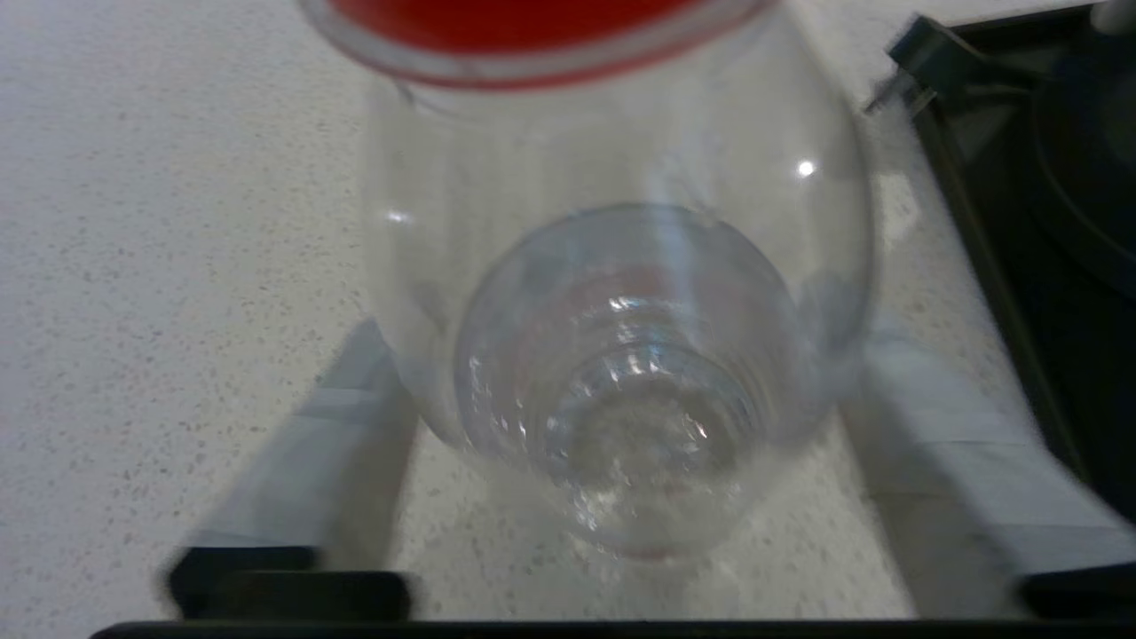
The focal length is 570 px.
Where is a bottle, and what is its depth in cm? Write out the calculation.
Position in the image: (617, 192)
Edges: (369, 278), (871, 278)
Size in the image = 871 - 369 = 502 px
True size: about 21.2 cm
Distance = focal length * true size / size in the image = 570 * 21.2 / 502 = 24.1 cm
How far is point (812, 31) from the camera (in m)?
0.279
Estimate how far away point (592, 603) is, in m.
0.190
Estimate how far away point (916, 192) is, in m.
0.232
